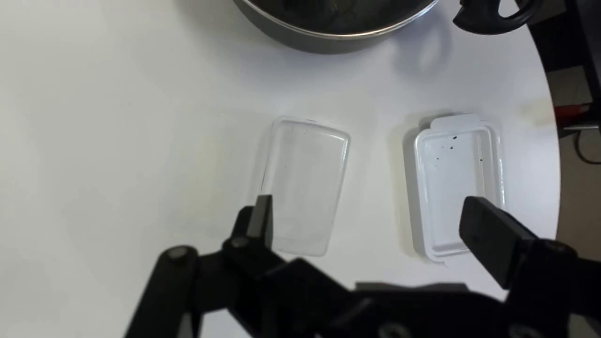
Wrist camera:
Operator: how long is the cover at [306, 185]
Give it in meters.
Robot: About 0.163 m
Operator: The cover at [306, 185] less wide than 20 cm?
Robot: Yes
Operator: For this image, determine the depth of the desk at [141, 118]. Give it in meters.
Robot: About 0.402 m
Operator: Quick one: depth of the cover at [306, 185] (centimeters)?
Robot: About 41.7 cm
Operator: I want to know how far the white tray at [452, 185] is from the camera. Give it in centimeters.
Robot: About 42.3 cm
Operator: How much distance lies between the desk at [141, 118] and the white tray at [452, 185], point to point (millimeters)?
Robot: About 381 mm
